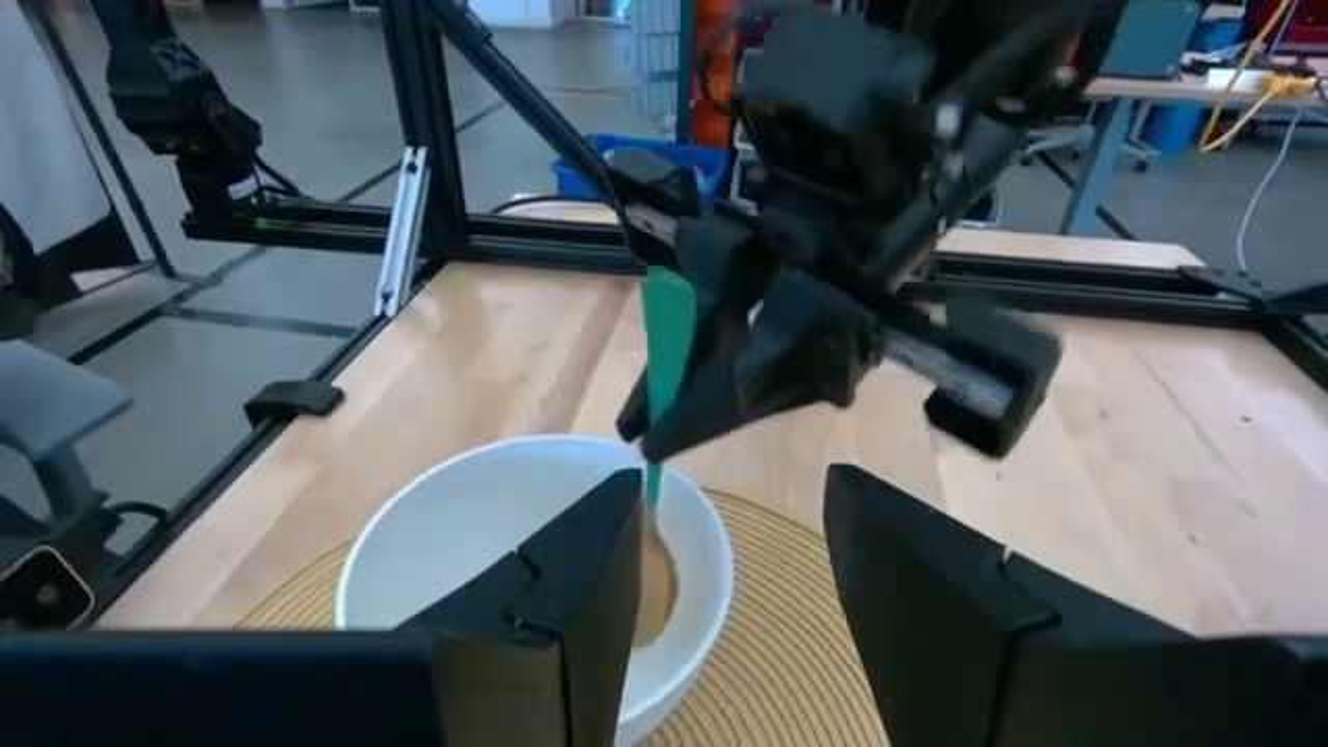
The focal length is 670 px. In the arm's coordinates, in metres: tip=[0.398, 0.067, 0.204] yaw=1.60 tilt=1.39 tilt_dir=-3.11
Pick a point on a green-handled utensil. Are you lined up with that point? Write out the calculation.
Green-handled utensil: pixel (667, 291)
Spot straight below the gripper: below the image
Offset right in the image ≈ -0.011 m
Offset up in the image ≈ 0.109 m
Image right, in the arm's axes = (cos(yaw), sin(yaw)) = (cos(1.60), sin(1.60)) = (-0.029, 1.000)
Image up, in the arm's axes = (-sin(yaw), cos(yaw)) = (-1.000, -0.029)
Move = offset right × image right + offset up × image up = -0.011 × (-0.029, 1.000) + 0.109 × (-1.000, -0.029) = (-0.109, -0.014) m
Target = tip + move = (0.398, 0.067) + (-0.109, -0.014) = (0.289, 0.053) m
Length of the move = √((-0.109)² + (-0.014)²) = 0.110 m
Lined up (within 0.02 m)? 0.110 ≥ 0.02, so no
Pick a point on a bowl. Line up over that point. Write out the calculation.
Bowl: pixel (482, 501)
Spot straight below the gripper: below the image
Offset right in the image ≈ -0.099 m
Offset up in the image ≈ 0.155 m
Image right, in the arm's axes = (cos(yaw), sin(yaw)) = (cos(1.60), sin(1.60)) = (-0.029, 1.000)
Image up, in the arm's axes = (-sin(yaw), cos(yaw)) = (-1.000, -0.029)
Move = offset right × image right + offset up × image up = -0.099 × (-0.029, 1.000) + 0.155 × (-1.000, -0.029) = (-0.152, -0.103) m
Target = tip + move = (0.398, 0.067) + (-0.152, -0.103) = (0.246, -0.036) m
Length of the move = √((-0.152)² + (-0.103)²) = 0.184 m
Lined up already (within 0.02 m)? 0.184 ≥ 0.02, so no
